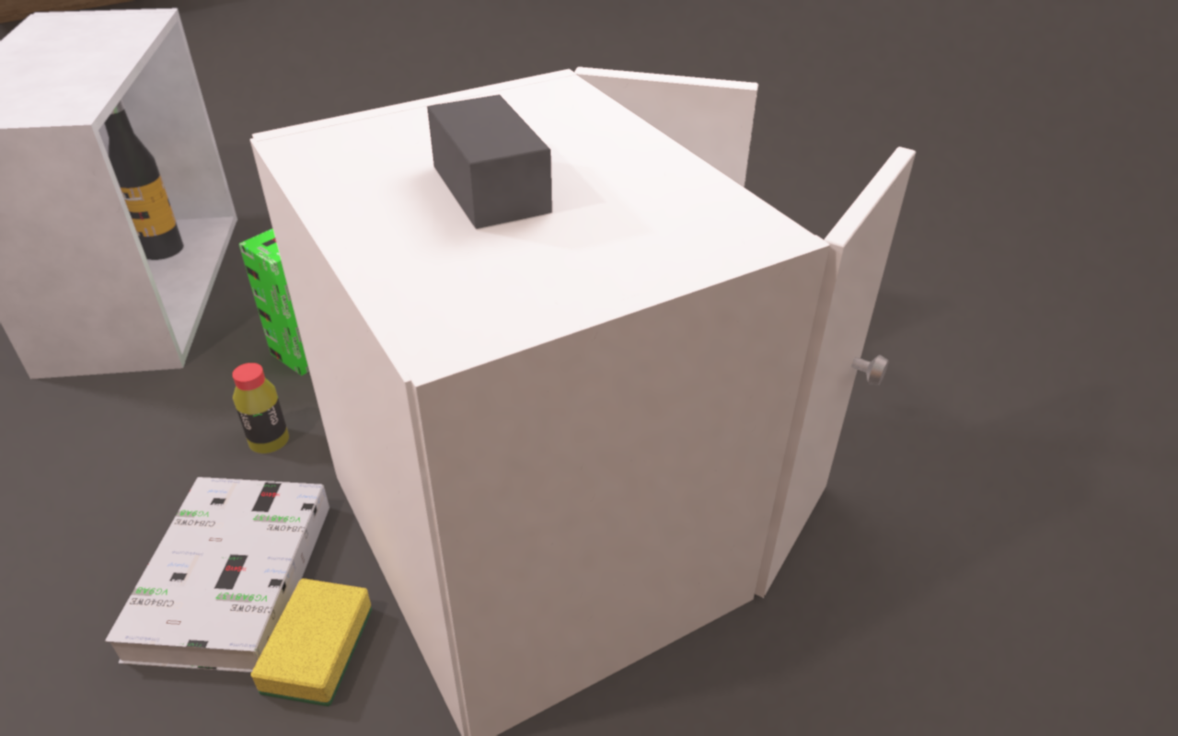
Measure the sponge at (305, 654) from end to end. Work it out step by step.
True span ≈ 10.3 cm
Opposite edges: (287, 698), (336, 584)
Apparent span = √((336 − 287)² + (698 − 584)²) = 124 px
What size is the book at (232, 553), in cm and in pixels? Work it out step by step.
True span ≈ 19.3 cm
Opposite edges: (173, 666), (270, 482)
Apparent span = √((270 − 173)² + (666 − 482)²) = 208 px
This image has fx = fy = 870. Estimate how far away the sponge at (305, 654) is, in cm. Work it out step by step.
Depth = focal length × true span / apparent span = 870 × 10.3 / 124 = 72.3 cm
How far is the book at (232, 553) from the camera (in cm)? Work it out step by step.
Depth = focal length × true span / apparent span = 870 × 19.3 / 208 = 80.7 cm
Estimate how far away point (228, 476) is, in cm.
94.0
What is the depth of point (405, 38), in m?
2.000
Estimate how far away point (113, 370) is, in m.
1.069
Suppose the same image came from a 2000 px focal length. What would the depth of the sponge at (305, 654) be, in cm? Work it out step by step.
Depth = focal length × true span / apparent span = 2000 × 10.3 / 124 = 166.1 cm
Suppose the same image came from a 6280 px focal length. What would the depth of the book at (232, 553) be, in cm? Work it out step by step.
Depth = focal length × true span / apparent span = 6280 × 19.3 / 208 = 582.7 cm
